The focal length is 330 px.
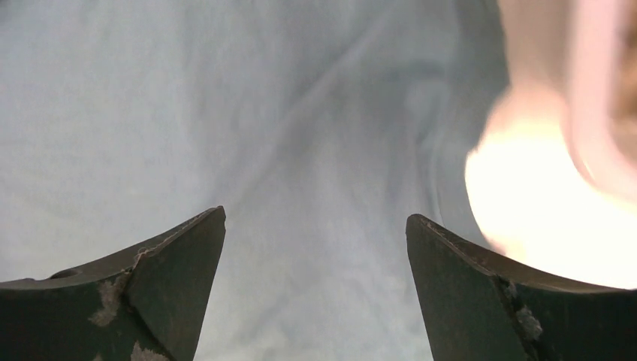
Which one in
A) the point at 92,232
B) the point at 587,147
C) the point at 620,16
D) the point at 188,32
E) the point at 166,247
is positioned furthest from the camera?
the point at 92,232

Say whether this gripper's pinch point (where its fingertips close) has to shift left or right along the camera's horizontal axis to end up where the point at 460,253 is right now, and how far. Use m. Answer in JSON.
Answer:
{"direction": "right", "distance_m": 0.044}

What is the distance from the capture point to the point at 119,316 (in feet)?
0.24

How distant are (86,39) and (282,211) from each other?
0.675ft

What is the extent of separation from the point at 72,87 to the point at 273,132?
17.7cm

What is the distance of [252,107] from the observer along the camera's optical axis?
0.24 metres

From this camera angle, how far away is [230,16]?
22.8 centimetres

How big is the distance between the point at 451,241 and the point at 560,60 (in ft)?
0.55

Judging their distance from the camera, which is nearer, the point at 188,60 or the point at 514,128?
the point at 514,128

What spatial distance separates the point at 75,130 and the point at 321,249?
0.23 metres

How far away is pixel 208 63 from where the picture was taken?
240 millimetres

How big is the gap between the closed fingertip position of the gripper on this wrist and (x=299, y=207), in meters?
0.11

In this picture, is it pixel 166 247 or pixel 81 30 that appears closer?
pixel 166 247

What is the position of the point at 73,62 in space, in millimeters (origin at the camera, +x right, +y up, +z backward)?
(-200, 97, -261)

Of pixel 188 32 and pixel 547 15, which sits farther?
pixel 188 32

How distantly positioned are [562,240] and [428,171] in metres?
0.10

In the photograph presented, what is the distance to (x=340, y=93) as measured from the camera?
0.23m

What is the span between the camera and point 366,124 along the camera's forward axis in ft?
0.75

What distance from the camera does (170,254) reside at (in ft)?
0.32

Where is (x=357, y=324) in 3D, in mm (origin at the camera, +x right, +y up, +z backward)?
(31, -121, -275)

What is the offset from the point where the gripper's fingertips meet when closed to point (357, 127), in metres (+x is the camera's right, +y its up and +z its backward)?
(0.030, 0.055, -0.082)

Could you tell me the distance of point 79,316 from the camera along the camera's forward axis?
60 millimetres

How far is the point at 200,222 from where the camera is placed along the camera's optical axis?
0.403 ft

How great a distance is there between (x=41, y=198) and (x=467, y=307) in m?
0.38

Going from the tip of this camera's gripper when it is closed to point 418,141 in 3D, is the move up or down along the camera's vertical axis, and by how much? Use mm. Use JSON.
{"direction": "up", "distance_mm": 45}

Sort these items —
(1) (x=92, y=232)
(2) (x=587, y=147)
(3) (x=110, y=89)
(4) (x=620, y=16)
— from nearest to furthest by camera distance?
(4) (x=620, y=16) → (2) (x=587, y=147) → (3) (x=110, y=89) → (1) (x=92, y=232)

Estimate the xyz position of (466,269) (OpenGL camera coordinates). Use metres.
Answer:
(0.040, -0.024, -0.089)
